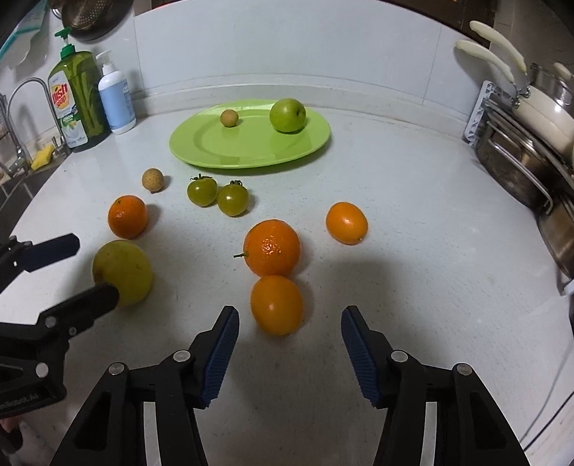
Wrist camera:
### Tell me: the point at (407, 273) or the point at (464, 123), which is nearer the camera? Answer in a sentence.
Out of the point at (407, 273) and the point at (464, 123), closest to the camera is the point at (407, 273).

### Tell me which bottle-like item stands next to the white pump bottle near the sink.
A green bottle stands next to the white pump bottle.

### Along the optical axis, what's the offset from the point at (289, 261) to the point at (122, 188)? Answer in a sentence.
Relative to the point at (289, 261), the point at (122, 188) is further back by 3.6 inches.

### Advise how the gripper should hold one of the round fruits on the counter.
Gently, with light pressure around its sides.

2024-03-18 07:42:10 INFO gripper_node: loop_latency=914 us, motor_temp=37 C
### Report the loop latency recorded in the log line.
914 us

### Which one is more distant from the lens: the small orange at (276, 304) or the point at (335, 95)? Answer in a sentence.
Of the two, the small orange at (276, 304) and the point at (335, 95), the farther is the point at (335, 95).

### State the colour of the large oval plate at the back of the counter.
The plate is bright green.

